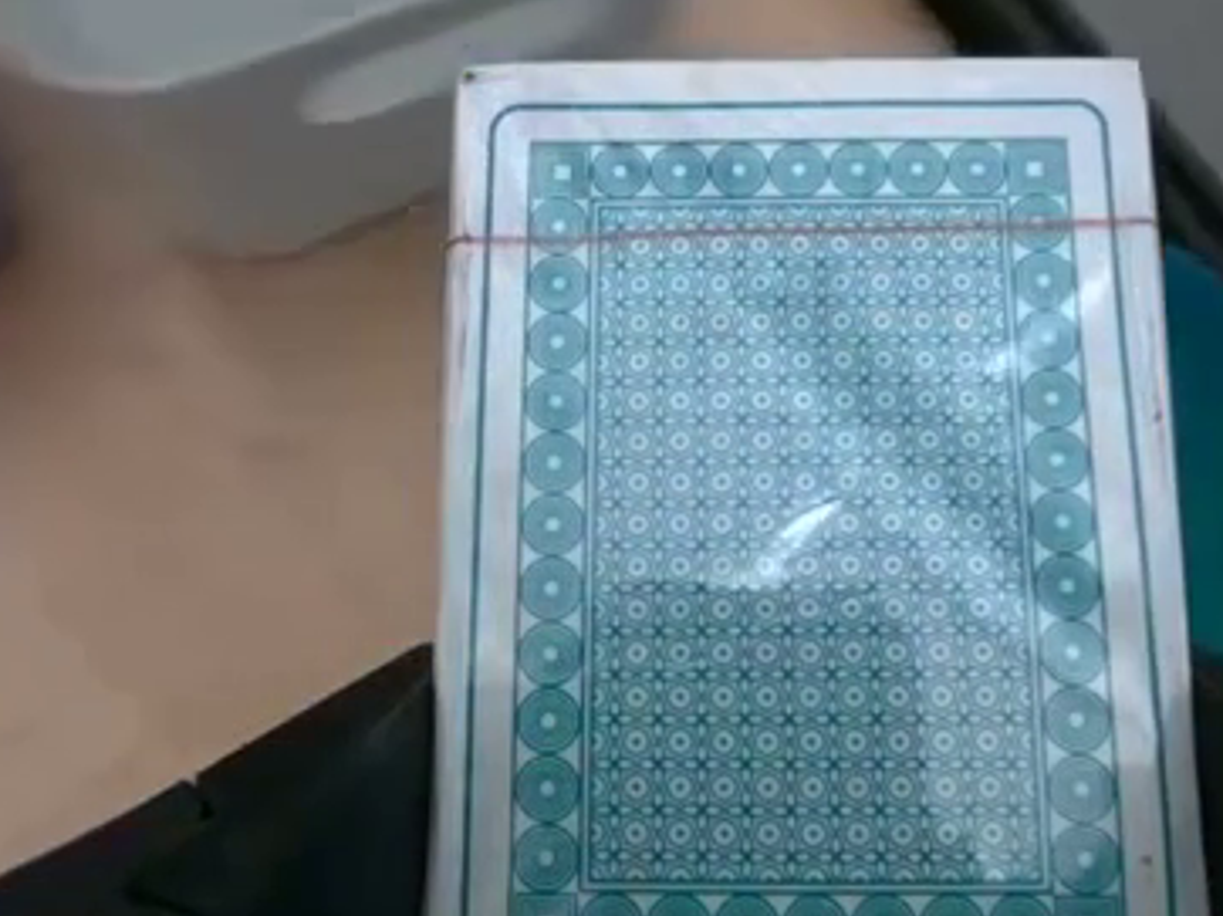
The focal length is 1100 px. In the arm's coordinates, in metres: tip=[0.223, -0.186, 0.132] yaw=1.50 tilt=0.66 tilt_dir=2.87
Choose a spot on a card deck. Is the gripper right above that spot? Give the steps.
Card deck: pixel (799, 542)
Spot straight below the gripper: (789, 680)
Gap right in the picture ≈ -0.003 m
Gap up in the picture ≈ 0.010 m
Picture right, in the arm's axes = (cos(yaw), sin(yaw)) = (cos(1.50), sin(1.50)) = (0.071, 0.997)
Picture up, in the arm's axes = (-sin(yaw), cos(yaw)) = (-0.997, 0.071)
Move = gap right × picture right + gap up × picture up = -0.003 × (0.071, 0.997) + 0.010 × (-0.997, 0.071) = (-0.010, -0.002) m
Target = tip + move = (0.223, -0.186) + (-0.010, -0.002) = (0.213, -0.188) m
Length of the move = √((-0.010)² + (-0.002)²) = 0.010 m
Lined up (within 0.02 m)? 0.010 < 0.02, so yes
